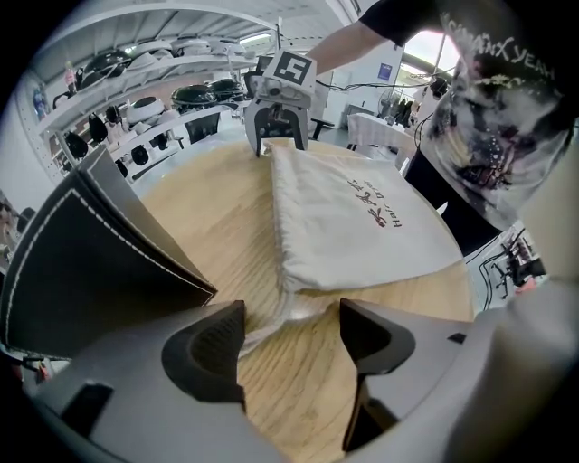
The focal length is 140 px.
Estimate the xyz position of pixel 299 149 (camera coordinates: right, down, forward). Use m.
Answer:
(0.016, -0.175, 0.260)

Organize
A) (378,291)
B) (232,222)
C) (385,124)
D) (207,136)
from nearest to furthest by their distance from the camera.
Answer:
(378,291) < (232,222) < (385,124) < (207,136)

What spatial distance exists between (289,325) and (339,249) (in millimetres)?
79

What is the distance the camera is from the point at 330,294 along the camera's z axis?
114mm

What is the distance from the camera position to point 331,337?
0.308 feet

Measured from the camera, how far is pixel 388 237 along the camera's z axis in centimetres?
14.5

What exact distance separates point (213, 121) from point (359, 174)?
2.088 meters

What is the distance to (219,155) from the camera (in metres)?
0.245

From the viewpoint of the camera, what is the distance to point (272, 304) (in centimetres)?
10.8

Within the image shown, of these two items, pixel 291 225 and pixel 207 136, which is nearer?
pixel 291 225

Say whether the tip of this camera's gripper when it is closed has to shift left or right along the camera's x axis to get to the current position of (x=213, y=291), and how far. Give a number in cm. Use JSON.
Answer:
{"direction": "left", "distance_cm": 7.5}

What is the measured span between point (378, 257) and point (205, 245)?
7.20 inches

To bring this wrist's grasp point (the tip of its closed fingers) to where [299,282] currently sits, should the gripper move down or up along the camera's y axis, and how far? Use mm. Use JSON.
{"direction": "up", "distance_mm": 19}

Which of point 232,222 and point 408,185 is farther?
point 408,185

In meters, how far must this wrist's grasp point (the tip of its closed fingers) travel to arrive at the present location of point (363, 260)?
0.067

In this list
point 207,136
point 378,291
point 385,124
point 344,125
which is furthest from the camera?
point 344,125

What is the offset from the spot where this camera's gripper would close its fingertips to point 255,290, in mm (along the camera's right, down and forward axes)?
(-40, -2, 4)

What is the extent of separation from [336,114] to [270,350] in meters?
4.818

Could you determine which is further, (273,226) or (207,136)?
(207,136)

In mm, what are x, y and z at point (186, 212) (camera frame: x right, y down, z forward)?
(-141, -27, 155)

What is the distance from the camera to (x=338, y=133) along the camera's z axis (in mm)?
2986

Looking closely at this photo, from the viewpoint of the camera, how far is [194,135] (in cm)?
125.9

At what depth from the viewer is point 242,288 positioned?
0.371ft

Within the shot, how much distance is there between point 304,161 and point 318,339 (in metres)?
0.246

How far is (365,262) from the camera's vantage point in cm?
12.1

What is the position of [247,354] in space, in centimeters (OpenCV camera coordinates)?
(-3.4, 9.4, 8.1)

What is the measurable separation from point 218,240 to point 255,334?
0.100 metres
